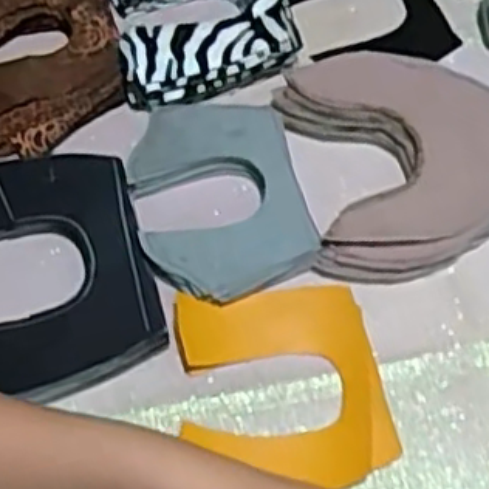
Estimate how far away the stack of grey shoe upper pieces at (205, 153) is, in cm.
63.7
